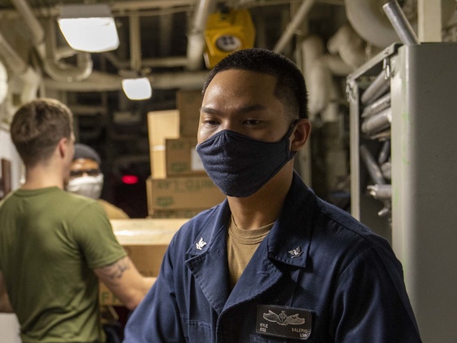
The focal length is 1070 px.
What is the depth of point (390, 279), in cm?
213.4
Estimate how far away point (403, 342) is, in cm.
209.5
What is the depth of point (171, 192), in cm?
440.4
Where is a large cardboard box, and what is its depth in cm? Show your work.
Location: (141, 247)
Edges: (100, 303), (162, 219)
Span in pixels = √((162 - 100)² + (303 - 219)²) = 104 px
Real span ≈ 34.4 cm
Distance from the camera = focal length × real span / span in pixels = 1070 × 34.4 / 104 = 353.9 cm
